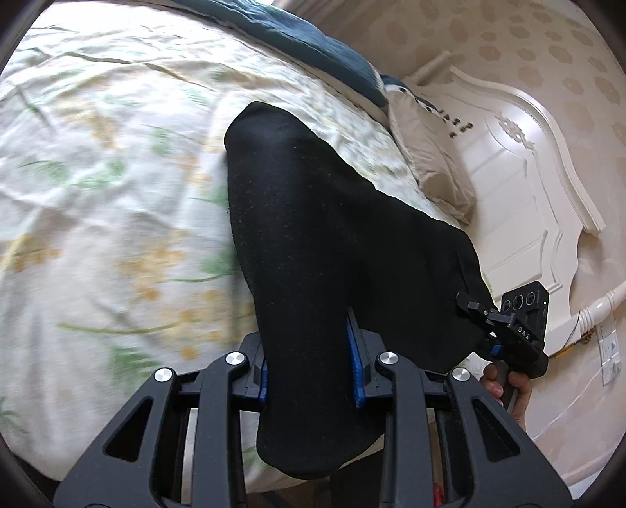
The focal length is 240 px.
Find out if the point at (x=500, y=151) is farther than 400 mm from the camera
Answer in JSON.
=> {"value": true}
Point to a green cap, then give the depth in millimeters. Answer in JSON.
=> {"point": null, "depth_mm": null}
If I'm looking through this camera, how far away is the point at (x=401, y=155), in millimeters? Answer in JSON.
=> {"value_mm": 666}
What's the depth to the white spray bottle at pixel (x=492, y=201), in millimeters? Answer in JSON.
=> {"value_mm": null}
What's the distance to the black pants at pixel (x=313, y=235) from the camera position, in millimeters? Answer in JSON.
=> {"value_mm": 118}
